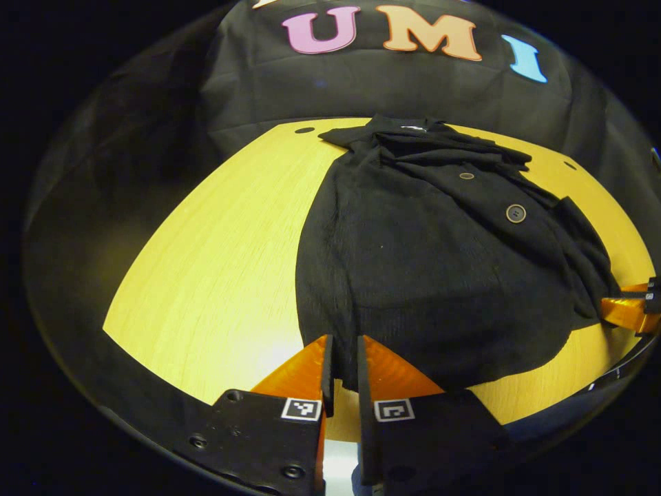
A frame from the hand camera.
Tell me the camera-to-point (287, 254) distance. 199 millimetres.
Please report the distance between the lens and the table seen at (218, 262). Roughly 202 millimetres.
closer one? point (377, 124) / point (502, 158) Should be point (502, 158).
